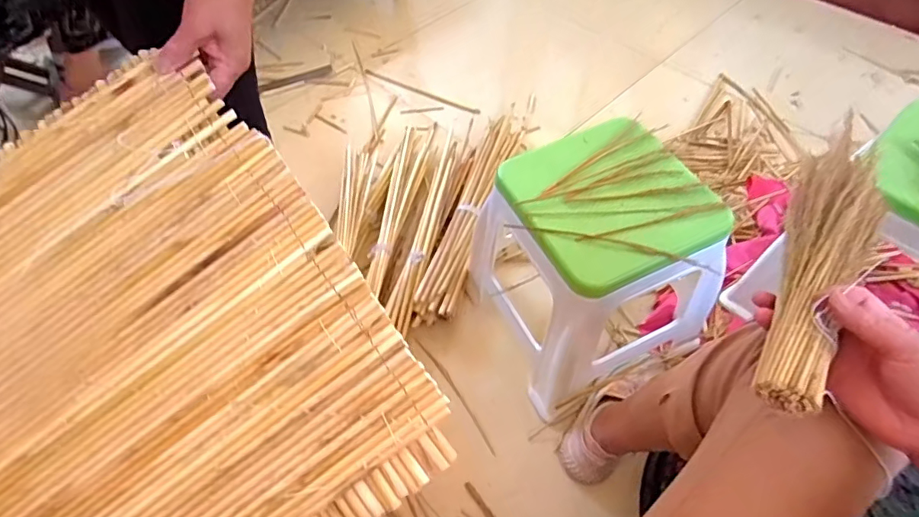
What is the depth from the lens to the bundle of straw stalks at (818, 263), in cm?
42.9
